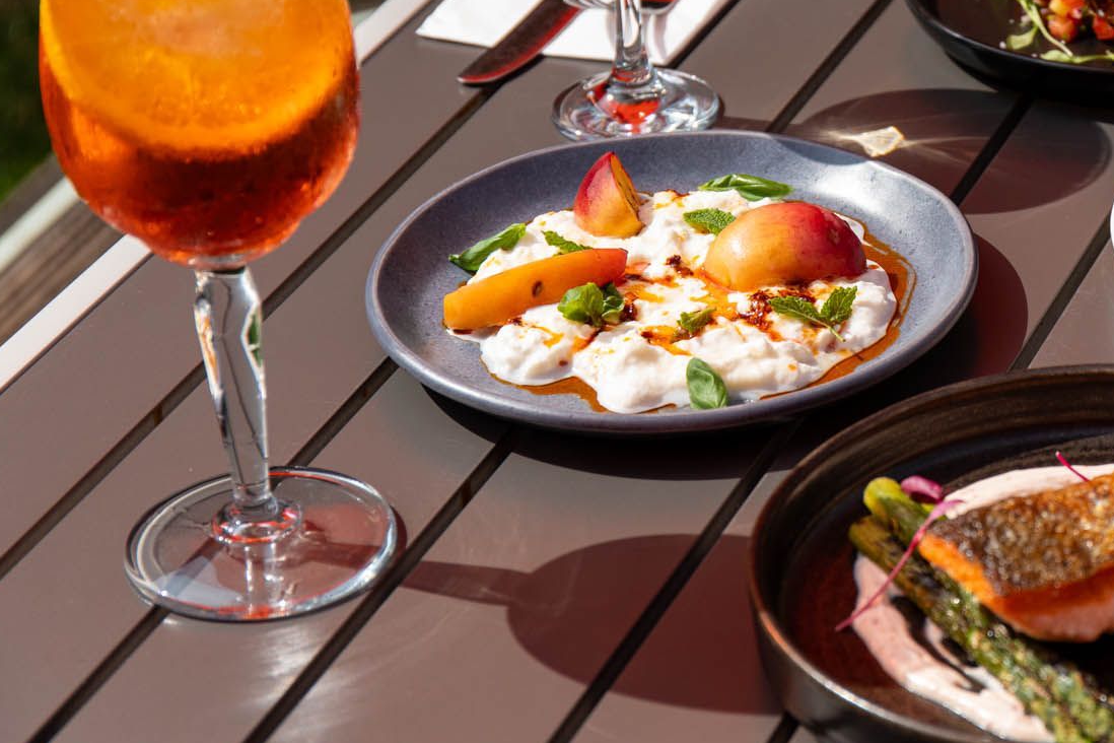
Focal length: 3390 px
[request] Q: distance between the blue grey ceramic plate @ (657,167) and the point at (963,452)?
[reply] About 21.9 centimeters
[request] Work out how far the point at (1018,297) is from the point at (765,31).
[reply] About 24.7 centimeters
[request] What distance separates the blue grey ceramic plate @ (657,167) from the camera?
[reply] About 121.9 centimeters
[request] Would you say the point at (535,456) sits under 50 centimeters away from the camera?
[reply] Nope
